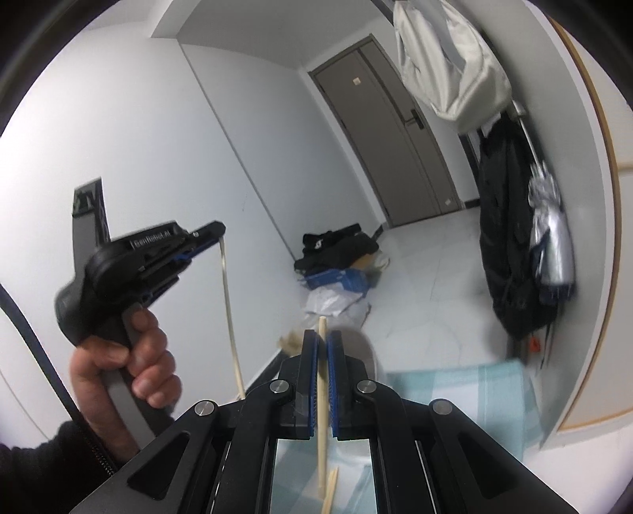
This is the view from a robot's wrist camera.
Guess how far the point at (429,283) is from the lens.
Approximately 53.2 inches.
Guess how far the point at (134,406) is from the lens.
Approximately 4.5 inches.
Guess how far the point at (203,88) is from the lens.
Approximately 44.5 inches.
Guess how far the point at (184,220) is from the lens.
Approximately 40.6 inches.
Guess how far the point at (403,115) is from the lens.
Approximately 74.5 inches.
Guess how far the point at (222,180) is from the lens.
Approximately 48.1 inches.
